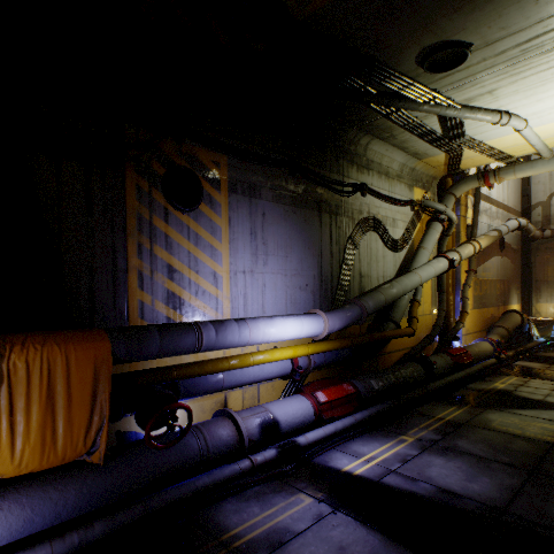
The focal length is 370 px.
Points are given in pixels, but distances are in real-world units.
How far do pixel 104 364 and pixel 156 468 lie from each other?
1.63 metres

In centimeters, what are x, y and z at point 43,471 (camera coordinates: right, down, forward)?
(-277, 232, 409)

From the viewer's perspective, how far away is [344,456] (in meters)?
6.24

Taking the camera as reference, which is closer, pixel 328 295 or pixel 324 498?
pixel 324 498

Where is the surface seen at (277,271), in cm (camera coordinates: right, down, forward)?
(0, -9, 834)

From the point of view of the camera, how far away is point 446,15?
243 inches

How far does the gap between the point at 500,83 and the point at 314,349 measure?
6.80m

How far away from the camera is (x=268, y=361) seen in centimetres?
657

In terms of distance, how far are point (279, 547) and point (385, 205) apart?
32.9 ft

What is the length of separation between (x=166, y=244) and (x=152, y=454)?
11.2 feet

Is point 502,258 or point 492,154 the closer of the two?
point 492,154

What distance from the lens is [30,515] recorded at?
371 centimetres

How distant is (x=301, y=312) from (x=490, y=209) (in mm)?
14716

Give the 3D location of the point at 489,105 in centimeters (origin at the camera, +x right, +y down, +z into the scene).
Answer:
(494, -397, 913)

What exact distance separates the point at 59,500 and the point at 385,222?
10.7 meters

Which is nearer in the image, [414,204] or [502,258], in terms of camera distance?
[414,204]

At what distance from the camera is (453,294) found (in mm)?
15607

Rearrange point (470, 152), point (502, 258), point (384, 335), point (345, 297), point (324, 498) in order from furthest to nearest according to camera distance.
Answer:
point (502, 258) > point (470, 152) > point (345, 297) > point (384, 335) > point (324, 498)

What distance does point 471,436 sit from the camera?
7169 millimetres

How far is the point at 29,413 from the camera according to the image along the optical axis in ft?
12.5

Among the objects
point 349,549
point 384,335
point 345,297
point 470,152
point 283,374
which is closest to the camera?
point 349,549

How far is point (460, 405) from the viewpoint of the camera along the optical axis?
9147mm

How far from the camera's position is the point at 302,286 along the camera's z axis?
892 centimetres
